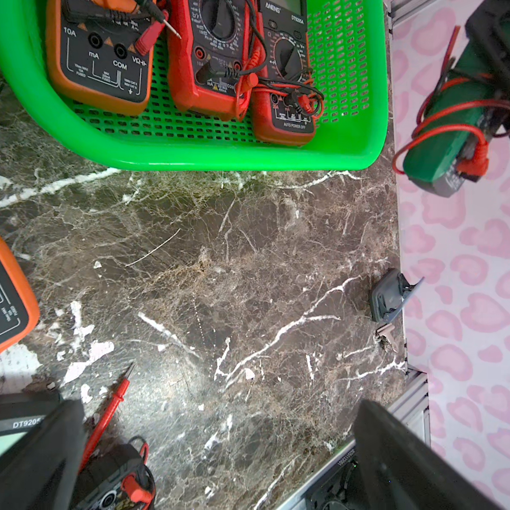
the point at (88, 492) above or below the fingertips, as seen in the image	Below
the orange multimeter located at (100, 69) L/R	Left
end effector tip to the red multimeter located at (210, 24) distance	28.0 cm
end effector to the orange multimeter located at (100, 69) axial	18.9 cm
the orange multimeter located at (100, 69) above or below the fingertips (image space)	Above
